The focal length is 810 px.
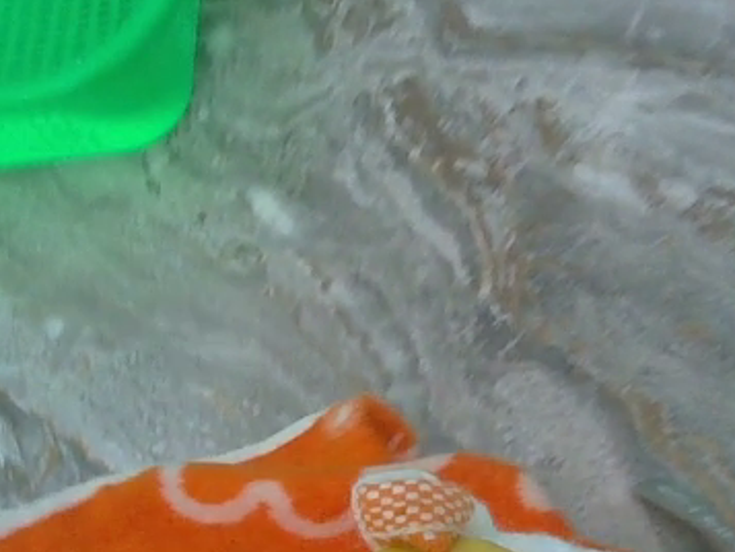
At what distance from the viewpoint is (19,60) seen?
0.448 meters

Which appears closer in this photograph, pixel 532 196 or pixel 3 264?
pixel 532 196

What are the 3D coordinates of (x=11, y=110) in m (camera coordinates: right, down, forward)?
(-0.139, -0.065, 0.325)

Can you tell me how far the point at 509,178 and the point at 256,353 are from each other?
0.458ft

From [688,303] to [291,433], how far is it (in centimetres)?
17.5

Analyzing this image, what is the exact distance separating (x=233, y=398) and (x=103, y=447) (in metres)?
0.060

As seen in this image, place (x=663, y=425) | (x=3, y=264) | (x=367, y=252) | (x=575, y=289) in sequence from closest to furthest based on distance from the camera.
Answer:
1. (x=663, y=425)
2. (x=575, y=289)
3. (x=367, y=252)
4. (x=3, y=264)

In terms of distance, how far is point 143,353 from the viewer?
1.216 feet

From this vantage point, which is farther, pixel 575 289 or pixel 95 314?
pixel 95 314

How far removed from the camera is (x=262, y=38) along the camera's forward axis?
0.430 meters

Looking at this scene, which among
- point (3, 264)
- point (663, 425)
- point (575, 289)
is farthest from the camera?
point (3, 264)

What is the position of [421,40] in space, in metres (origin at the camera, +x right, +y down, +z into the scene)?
(0.028, -0.120, 0.409)

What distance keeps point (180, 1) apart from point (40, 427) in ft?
0.640

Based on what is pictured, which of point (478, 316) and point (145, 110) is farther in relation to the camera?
point (145, 110)

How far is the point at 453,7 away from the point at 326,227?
13.7 centimetres

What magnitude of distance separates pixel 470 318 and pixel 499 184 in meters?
0.067

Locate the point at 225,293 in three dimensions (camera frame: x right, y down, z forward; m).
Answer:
(-0.064, 0.008, 0.374)

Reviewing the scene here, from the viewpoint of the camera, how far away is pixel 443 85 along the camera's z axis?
1.299ft

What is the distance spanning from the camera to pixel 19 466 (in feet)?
1.183

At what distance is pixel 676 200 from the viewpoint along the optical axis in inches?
13.70

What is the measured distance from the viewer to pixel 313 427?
334 mm

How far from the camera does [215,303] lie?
14.69 inches

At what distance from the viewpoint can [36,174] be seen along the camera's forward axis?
0.422 m
